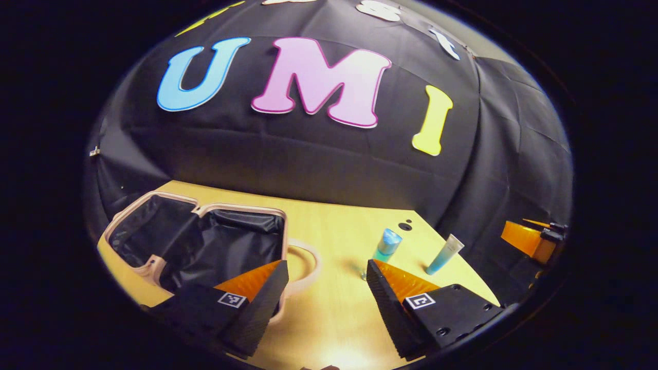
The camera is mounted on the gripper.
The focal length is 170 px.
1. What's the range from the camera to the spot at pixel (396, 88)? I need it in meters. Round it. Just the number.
0.40
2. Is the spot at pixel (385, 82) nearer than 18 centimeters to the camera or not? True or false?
False
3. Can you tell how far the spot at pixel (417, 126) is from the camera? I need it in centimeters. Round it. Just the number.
46
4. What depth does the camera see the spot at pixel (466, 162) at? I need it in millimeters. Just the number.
563
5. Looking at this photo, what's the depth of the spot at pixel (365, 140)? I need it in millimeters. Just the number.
469
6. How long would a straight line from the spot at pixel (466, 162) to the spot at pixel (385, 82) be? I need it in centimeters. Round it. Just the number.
56
